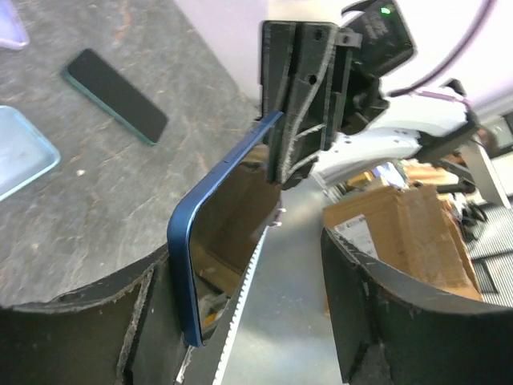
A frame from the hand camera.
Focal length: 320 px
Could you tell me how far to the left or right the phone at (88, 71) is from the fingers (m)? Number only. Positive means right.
-0.227
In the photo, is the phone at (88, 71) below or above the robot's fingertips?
above
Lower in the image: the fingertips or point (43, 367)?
point (43, 367)
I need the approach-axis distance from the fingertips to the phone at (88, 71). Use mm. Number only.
309
